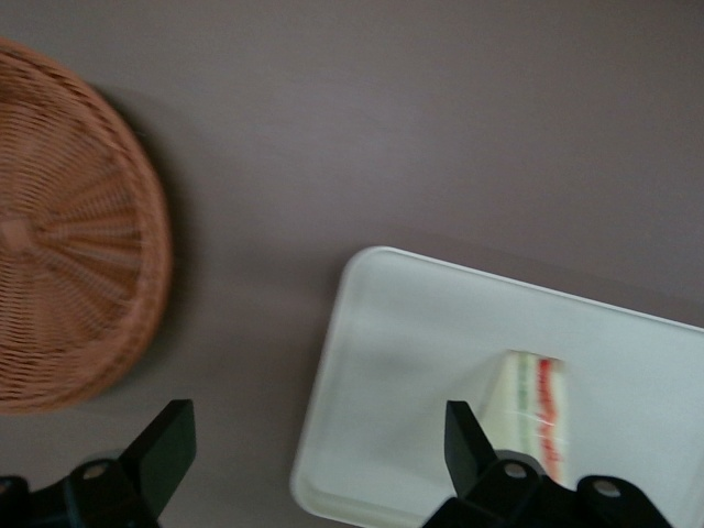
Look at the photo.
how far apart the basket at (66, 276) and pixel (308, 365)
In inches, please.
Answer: 8.9 inches
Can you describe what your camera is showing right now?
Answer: A round brown wicker basket and a pale tray holding a wrapped wedge-shaped item sit on a grey surface, with black gripper parts along the bottom edge.
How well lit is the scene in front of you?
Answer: The scene is rather dim, with soft shadows on the surface.
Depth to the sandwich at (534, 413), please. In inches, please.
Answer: 12.5 inches
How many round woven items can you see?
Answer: Just one
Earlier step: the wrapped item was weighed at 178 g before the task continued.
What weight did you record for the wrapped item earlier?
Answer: 178 g
